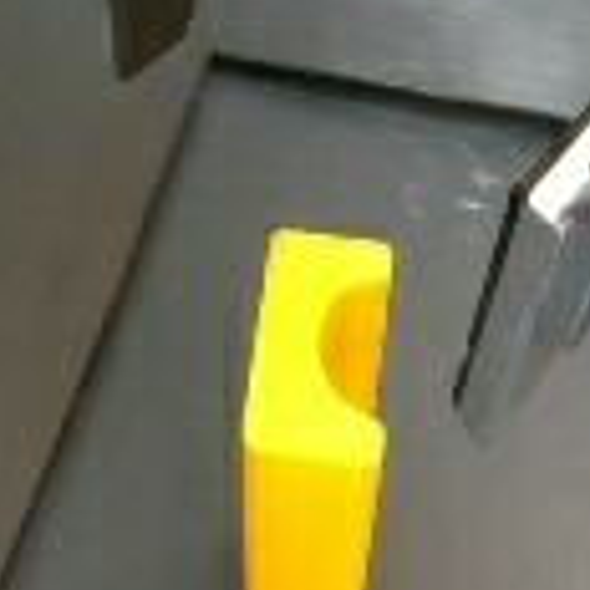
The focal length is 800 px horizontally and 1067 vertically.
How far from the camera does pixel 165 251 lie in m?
0.329

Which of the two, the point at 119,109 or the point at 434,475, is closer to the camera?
the point at 434,475

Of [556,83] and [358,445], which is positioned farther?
[556,83]

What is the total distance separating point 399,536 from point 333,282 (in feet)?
0.342

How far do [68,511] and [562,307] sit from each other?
198 millimetres

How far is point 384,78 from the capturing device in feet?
1.223

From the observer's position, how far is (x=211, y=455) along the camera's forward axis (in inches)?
10.93

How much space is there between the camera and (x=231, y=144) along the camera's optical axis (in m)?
0.364

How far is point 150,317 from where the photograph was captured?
1.016ft

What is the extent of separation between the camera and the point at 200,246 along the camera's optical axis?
330mm

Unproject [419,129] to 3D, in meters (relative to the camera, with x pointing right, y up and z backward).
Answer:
(0.057, 0.056, -0.373)

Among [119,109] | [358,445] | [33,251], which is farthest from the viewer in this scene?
[119,109]

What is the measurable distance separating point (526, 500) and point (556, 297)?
0.176m

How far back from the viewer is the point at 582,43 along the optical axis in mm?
360

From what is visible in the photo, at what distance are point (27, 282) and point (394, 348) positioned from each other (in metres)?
0.136

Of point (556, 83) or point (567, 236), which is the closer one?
point (567, 236)

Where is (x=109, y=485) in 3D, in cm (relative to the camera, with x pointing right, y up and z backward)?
(-6.4, -4.9, -26.9)

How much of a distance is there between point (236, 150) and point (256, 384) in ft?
0.672

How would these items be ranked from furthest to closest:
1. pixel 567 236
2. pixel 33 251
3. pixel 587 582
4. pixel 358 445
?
pixel 33 251 > pixel 587 582 > pixel 358 445 > pixel 567 236

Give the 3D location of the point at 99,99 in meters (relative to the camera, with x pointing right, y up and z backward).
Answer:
(-0.079, 0.059, -0.322)

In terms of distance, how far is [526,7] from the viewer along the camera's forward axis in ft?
1.192

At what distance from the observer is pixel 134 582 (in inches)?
9.90

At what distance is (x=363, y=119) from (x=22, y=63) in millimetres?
155
